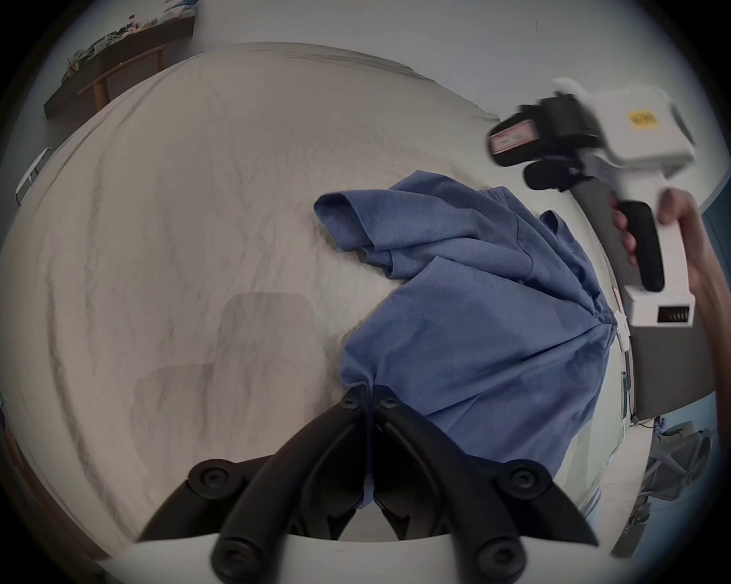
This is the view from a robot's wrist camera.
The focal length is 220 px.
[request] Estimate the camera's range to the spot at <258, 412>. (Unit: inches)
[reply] It's 3.6 inches away.
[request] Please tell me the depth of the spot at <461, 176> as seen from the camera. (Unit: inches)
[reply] Roughly 9.9 inches from the viewpoint.
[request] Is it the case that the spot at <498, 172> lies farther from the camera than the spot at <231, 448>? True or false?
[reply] true
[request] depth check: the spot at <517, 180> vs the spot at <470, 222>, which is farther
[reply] The spot at <517, 180> lies farther out.
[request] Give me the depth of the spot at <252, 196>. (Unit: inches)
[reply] 5.4 inches.
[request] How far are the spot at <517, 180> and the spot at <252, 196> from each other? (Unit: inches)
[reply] Around 19.8 inches, point to point.
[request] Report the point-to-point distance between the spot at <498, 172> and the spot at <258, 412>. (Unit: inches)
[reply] Straight line: 18.9 inches.
